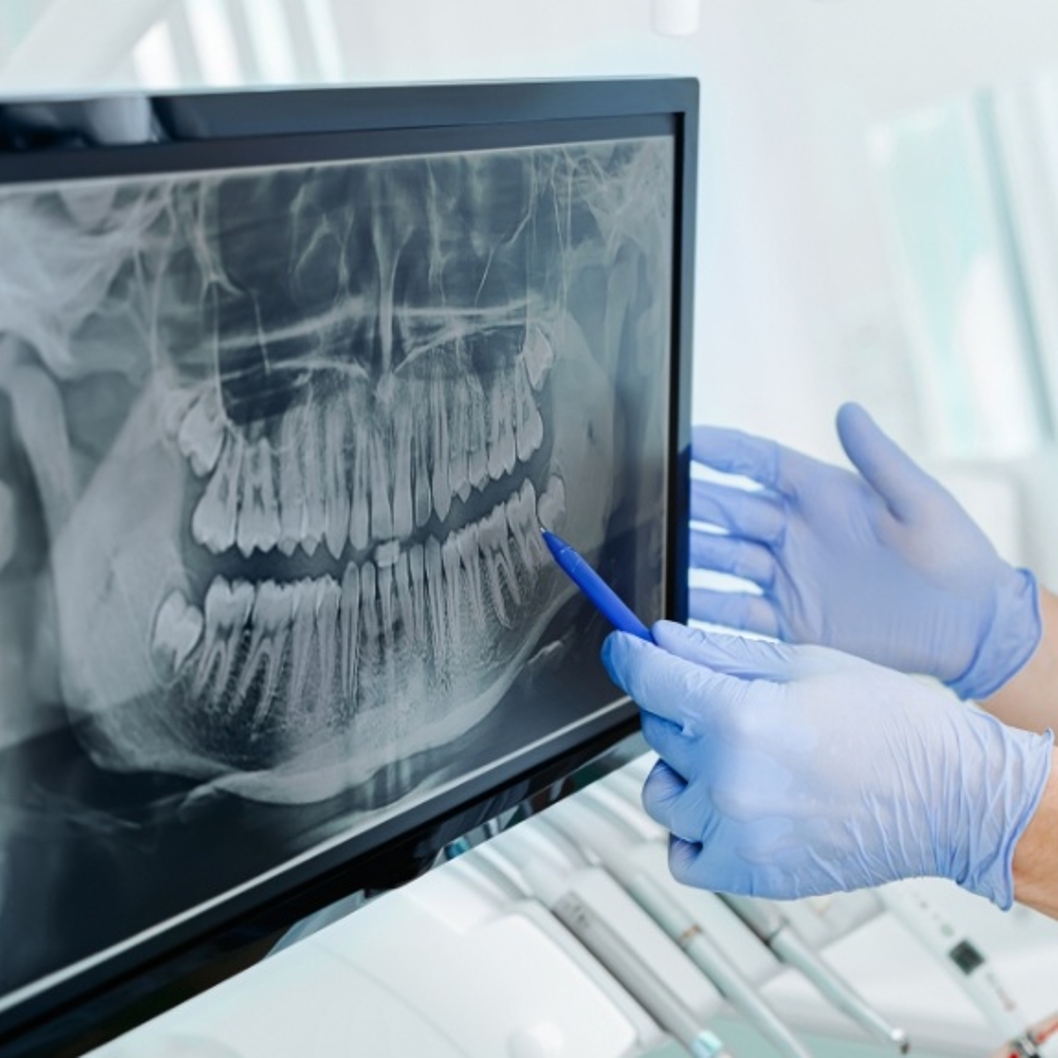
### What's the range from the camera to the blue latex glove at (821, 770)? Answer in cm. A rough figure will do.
Estimated at 79 cm.

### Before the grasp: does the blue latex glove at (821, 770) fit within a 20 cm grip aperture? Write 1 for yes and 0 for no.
1

